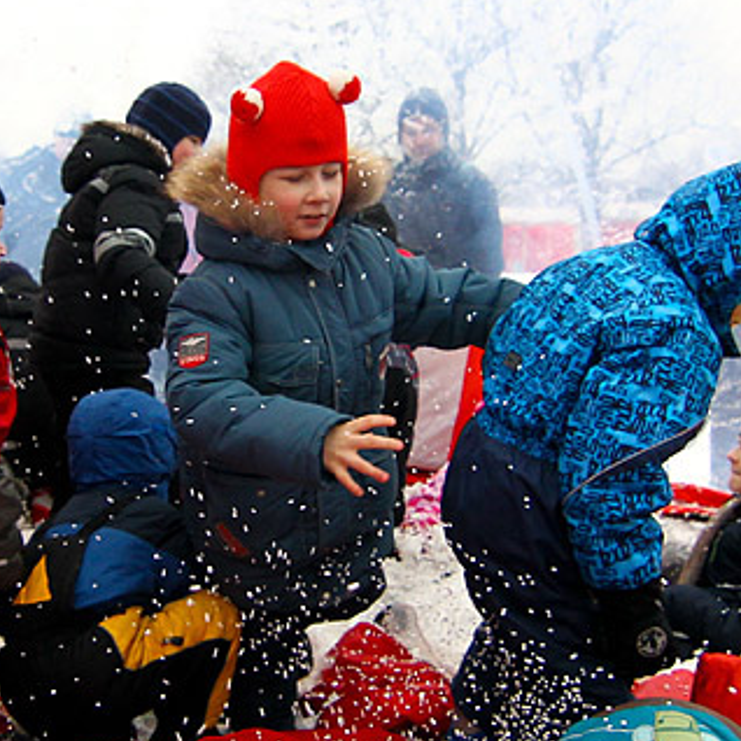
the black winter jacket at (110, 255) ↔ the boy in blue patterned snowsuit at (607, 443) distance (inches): 42.8
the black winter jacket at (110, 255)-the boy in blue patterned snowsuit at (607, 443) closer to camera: boy in blue patterned snowsuit
